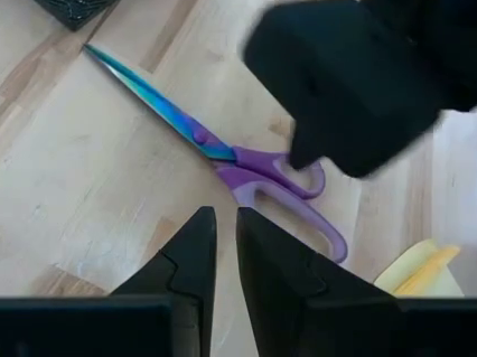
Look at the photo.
Would the hand remain short of the scissors following a 6 centimeters forward move along its axis?
Yes
Where is the scissors left-right relative to the gripper fingers, and how far in cm? Just the number. Use signs: + is right.
+2.4
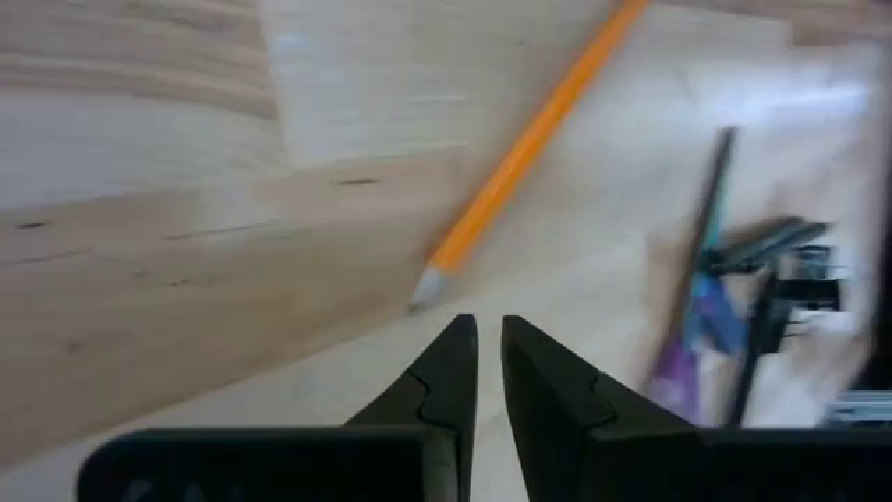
Would the hand remain short of the long orange pencil following a 1 centimeter forward move along its axis?
Yes
Where is the long orange pencil left-right relative to the gripper fingers, and how far in cm? Just the number. Positive means right.
-0.2
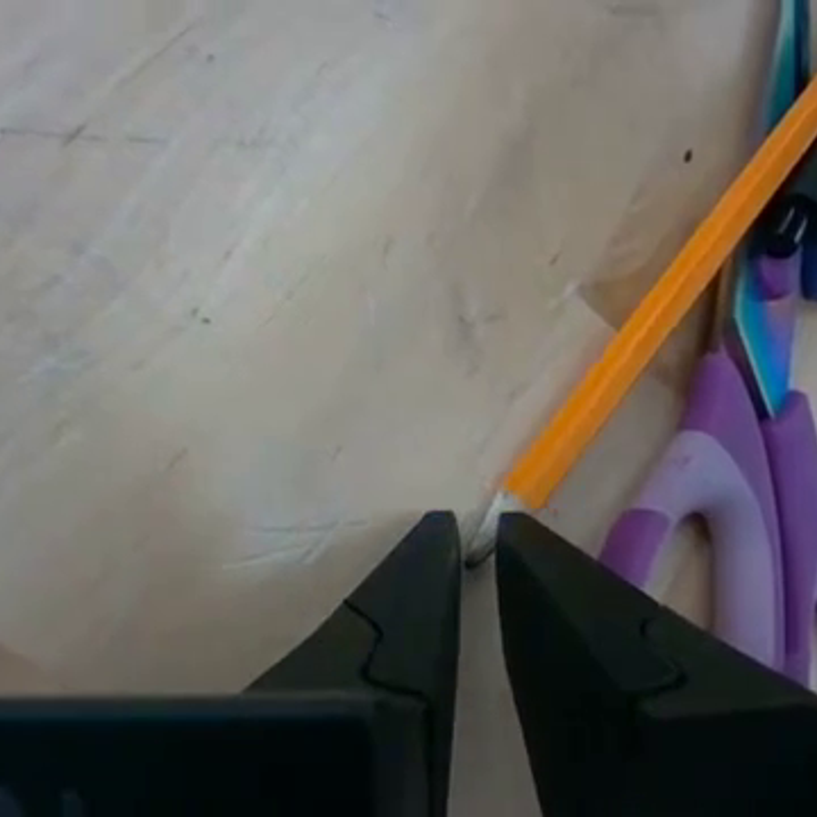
Would the hand remain short of the long orange pencil following a 2 centimeters forward move along its axis?
No
Where is the long orange pencil left-right relative to the gripper fingers, and how far in cm? Just the number. Positive means right.
+1.2
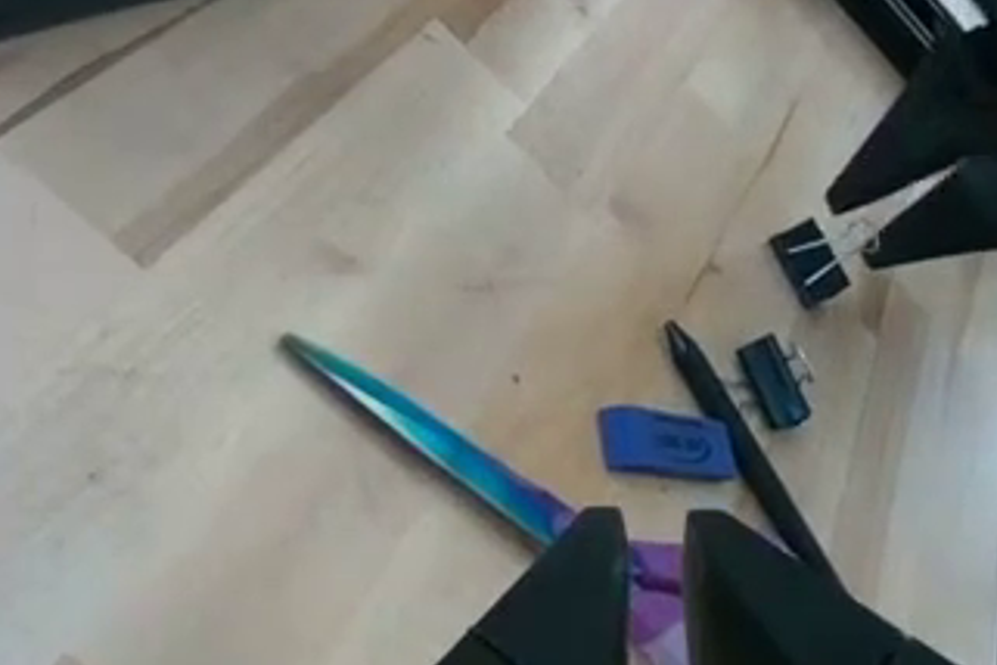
Would the hand remain short of the scissors following a 30 centimeters forward move along its axis?
No
Where is the scissors left-right relative to the gripper fingers, and how far in cm? Just the number. Use signs: + is right.
-2.5
